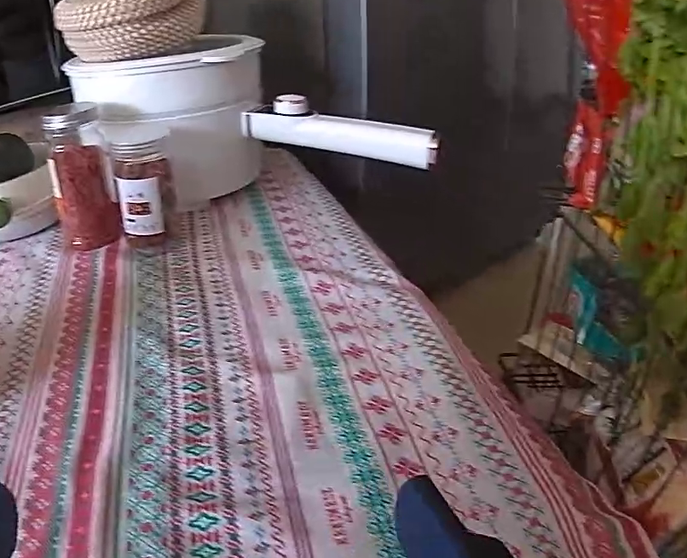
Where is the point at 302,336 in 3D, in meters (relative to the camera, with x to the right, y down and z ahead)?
(-0.032, 0.044, 0.408)

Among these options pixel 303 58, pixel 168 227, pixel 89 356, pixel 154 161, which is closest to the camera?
pixel 89 356

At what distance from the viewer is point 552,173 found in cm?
125.4

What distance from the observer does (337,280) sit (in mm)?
474

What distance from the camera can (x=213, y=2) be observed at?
807mm

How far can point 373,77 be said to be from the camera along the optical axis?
679 millimetres

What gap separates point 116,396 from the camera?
331 millimetres

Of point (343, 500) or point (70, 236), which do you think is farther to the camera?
point (70, 236)

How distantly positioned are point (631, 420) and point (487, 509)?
143 mm

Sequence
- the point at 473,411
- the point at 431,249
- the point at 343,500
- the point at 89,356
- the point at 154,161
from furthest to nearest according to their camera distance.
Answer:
the point at 431,249 → the point at 154,161 → the point at 89,356 → the point at 473,411 → the point at 343,500

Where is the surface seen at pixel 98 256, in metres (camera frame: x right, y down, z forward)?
(-0.248, -0.027, 0.496)

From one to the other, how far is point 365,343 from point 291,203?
27.4 centimetres

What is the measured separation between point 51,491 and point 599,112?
1.547 feet

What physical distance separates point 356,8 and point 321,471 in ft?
1.883

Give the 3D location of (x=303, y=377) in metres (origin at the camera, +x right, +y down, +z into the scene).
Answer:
(-0.027, 0.069, 0.364)

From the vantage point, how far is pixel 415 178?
2.721 ft

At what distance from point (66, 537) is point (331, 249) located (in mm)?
374

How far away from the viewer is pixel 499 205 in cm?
108.5

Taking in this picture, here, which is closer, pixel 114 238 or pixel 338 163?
pixel 114 238

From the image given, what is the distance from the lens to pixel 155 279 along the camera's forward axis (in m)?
0.464

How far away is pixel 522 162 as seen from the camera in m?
1.095

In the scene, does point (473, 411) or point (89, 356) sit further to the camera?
point (89, 356)

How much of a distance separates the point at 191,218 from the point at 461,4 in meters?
0.563
